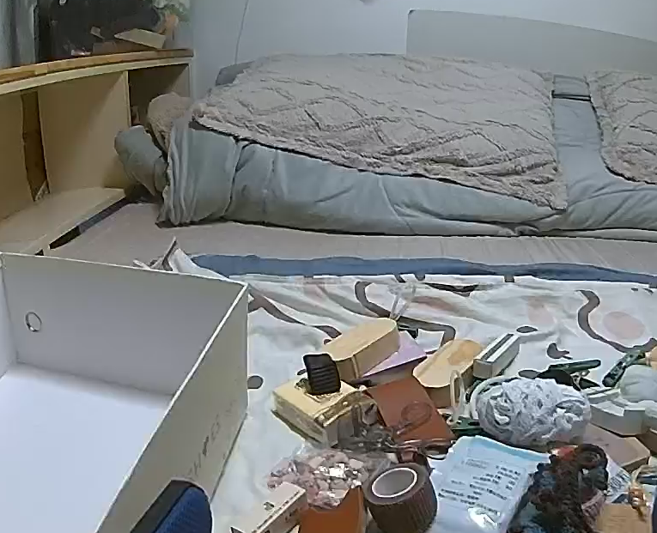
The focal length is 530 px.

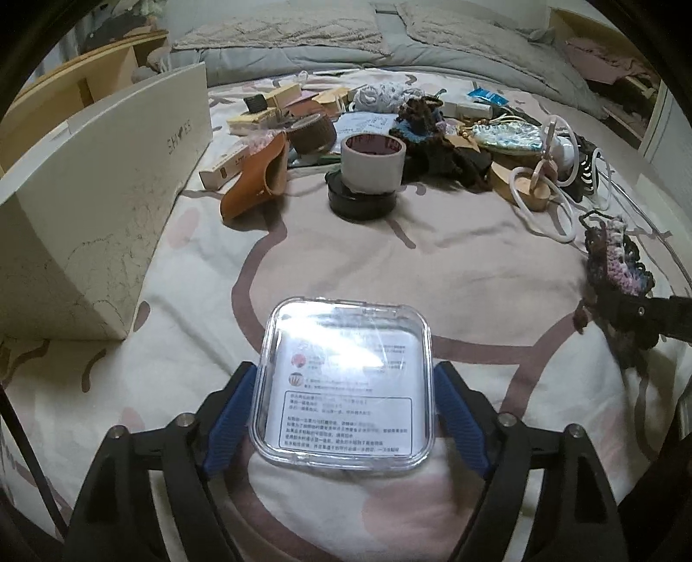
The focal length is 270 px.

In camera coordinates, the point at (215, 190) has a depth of 19.5 cm.
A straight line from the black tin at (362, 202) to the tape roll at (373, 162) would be 2.7 cm long.
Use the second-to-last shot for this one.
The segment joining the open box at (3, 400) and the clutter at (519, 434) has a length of 45.0 cm.
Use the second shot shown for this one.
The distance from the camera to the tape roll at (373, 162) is 14.3 cm.
